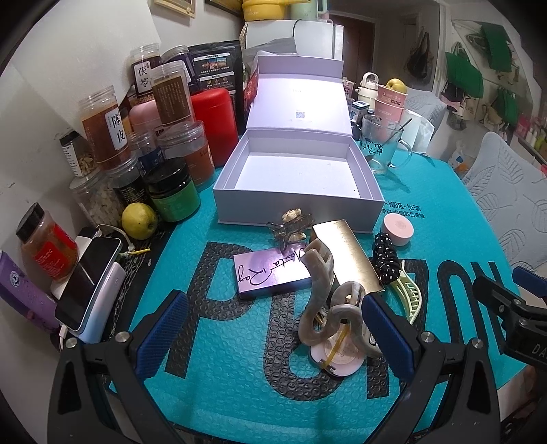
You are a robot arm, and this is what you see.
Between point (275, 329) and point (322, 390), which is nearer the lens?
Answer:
Point (322, 390).
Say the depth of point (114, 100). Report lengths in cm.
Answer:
18.3 cm.
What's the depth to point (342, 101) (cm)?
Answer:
40.6 cm.
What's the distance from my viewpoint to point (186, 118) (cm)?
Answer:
27.9 cm.
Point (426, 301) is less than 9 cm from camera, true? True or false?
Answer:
False.
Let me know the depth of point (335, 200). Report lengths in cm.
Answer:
24.5 cm.
